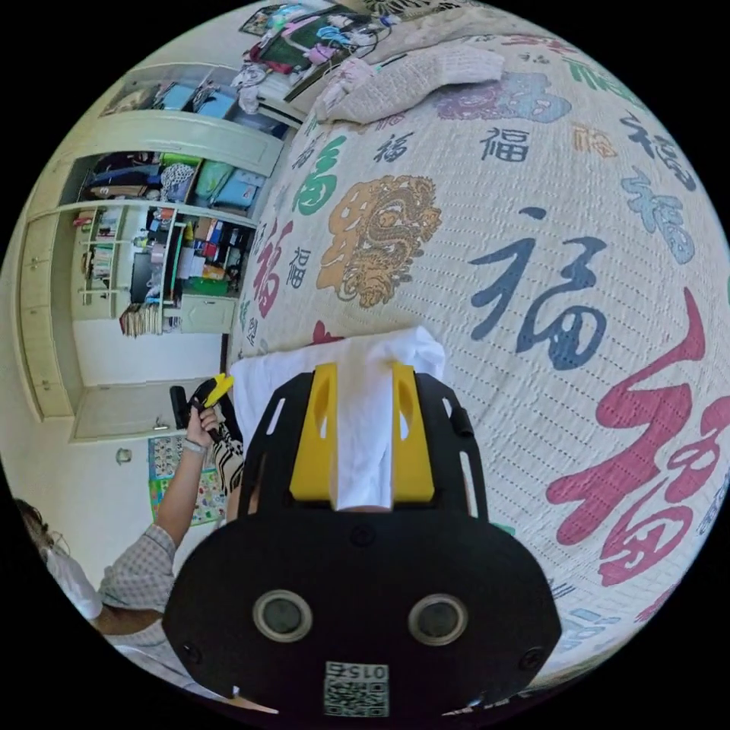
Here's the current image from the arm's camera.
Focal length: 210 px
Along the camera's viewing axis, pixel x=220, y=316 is 190 cm out.
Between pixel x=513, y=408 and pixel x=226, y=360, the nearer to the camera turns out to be pixel x=513, y=408.
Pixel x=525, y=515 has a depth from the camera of 12 cm.
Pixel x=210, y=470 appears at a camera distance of 157 cm.
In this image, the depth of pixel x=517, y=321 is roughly 13 cm.
